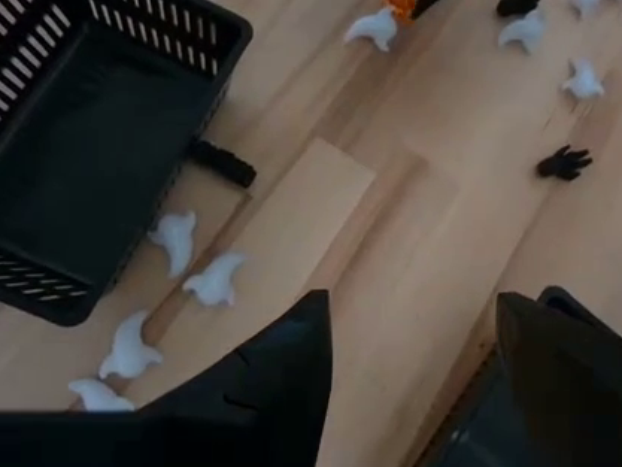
Prompt: Suppose a fan blew on the white ghost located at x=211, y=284 from the side that faces the centre of the picture. Which way would it get pushed, left or right?
[a] right
[b] left
Response: b

Prompt: With pixel x increasing to the right, is the white ghost's x-coordinate minus the image centre's x positive or negative?
[a] negative
[b] positive
Response: a

